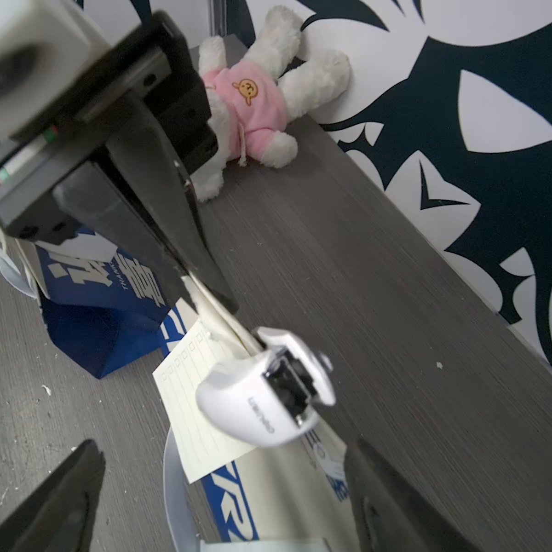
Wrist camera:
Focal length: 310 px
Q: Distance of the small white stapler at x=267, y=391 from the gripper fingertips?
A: 1 inch
